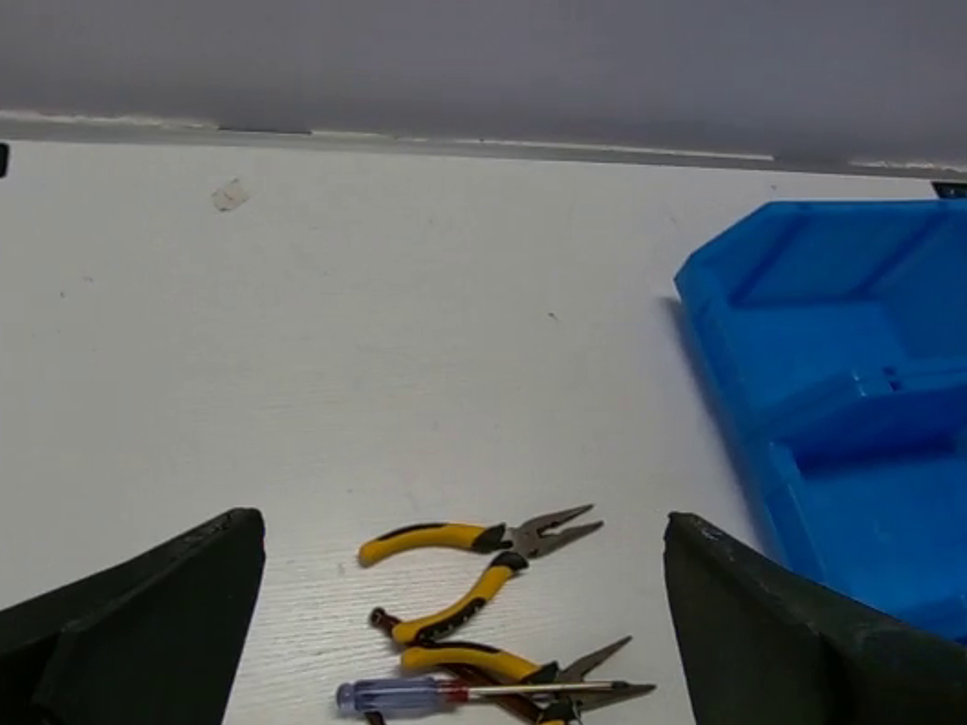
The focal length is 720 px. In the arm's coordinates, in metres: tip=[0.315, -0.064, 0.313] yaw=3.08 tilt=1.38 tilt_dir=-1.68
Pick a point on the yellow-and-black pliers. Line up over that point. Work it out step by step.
Yellow-and-black pliers: at (486, 658)
Where the gripper would land: (350, 711)
Offset right in the picture ~ 0.076 m
Offset up in the picture ~ 0.032 m
Picture right, in the arm's axes = (cos(yaw), sin(yaw)) = (cos(3.08), sin(3.08)) = (-0.998, 0.062)
Picture up, in the arm's axes = (-sin(yaw), cos(yaw)) = (-0.062, -0.998)
Move = offset right * picture right + offset up * picture up = 0.076 * (-0.998, 0.062) + 0.032 * (-0.062, -0.998) = (-0.078, -0.027) m
New position = tip + move = (0.315, -0.064) + (-0.078, -0.027) = (0.237, -0.091) m
Distance to move = sqrt((-0.078)**2 + (-0.027)**2) = 0.083 m
Lined up to begin with (within 0.02 m)? 0.083 >= 0.02, so no
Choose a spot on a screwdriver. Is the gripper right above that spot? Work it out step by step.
Screwdriver: at (387, 694)
Where the gripper would land: (350, 711)
Offset right in the picture ~ 0.019 m
Offset up in the picture ~ 0.009 m
Picture right, in the arm's axes = (cos(yaw), sin(yaw)) = (cos(3.08), sin(3.08)) = (-0.998, 0.062)
Picture up, in the arm's axes = (-sin(yaw), cos(yaw)) = (-0.062, -0.998)
Move = offset right * picture right + offset up * picture up = 0.019 * (-0.998, 0.062) + 0.009 * (-0.062, -0.998) = (-0.020, -0.008) m
New position = tip + move = (0.315, -0.064) + (-0.020, -0.008) = (0.295, -0.072) m
Distance to move = sqrt((-0.020)**2 + (-0.008)**2) = 0.022 m
Lined up (within 0.02 m)? 0.022 >= 0.02, so no
